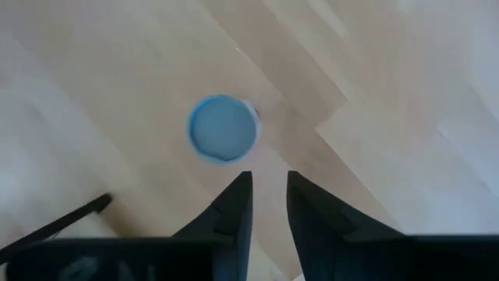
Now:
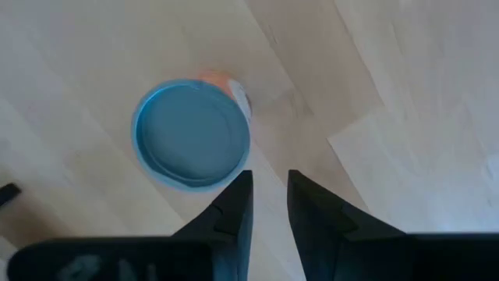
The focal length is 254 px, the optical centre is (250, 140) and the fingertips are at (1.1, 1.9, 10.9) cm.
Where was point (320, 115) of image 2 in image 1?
[305, 113]
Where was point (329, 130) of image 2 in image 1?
[314, 122]
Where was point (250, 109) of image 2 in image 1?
[258, 116]
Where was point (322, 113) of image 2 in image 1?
[306, 111]
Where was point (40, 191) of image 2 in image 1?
[125, 198]
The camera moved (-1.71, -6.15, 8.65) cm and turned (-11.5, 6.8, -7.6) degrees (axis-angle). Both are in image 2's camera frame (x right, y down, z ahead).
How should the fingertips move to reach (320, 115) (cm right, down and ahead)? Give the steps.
Match in image 1: (305, 113)
Lens distortion: small
Without the rotation = (305, 113) rotated by (11.5, -6.8, 7.6) degrees = (282, 67)
Shift in y = 67 - 115 = -48 px
Pixels from centre = 67 - 140 = -73 px
Depth = (focal length · move down - pixels from centre · move ahead) / shift = (254 · (-6.15) - (-73) · 8.65) / (-48) = (-1562.1 - (-631.45)) / (-48) = -930.65 / (-48) = 19.4 cm
Right of the camera = (x - centre x) · depth / focal length = (320 - 250) · 19.4 / 254 = 5.3 cm
Down from the camera = (y - centre y) · depth / focal length = (115 - 140) · 19.4 / 254 = -1.9 cm
Offset = (right, down, depth) - fingertips = (5.3, -1.9, 19.4) - (1.1, 1.9, 10.9) = (4.2, -3.8, 8.5) cm
Between the fingers? no
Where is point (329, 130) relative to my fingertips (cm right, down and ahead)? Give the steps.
Match in image 1: (314, 122)
Lens distortion: small
Without the rotation = (314, 122) rotated by (11.5, -6.8, 7.6) degrees = (289, 77)
Shift in y = 77 - 130 = -53 px
Pixels from centre = 77 - 140 = -63 px
Depth = (focal length · move down - pixels from centre · move ahead) / shift = (254 · (-6.15) - (-63) · 8.65) / (-53) = (-1562.1 - (-544.95)) / (-53) = -1017.15 / (-53) = 19.2 cm
Right of the camera = (x - centre x) · depth / focal length = (329 - 250) · 19.2 / 254 = 6.0 cm
Down from the camera = (y - centre y) · depth / focal length = (130 - 140) · 19.2 / 254 = -0.8 cm
Offset = (right, down, depth) - fingertips = (6.0, -0.8, 19.2) - (1.1, 1.9, 10.9) = (4.9, -2.7, 8.3) cm
Between the fingers? no
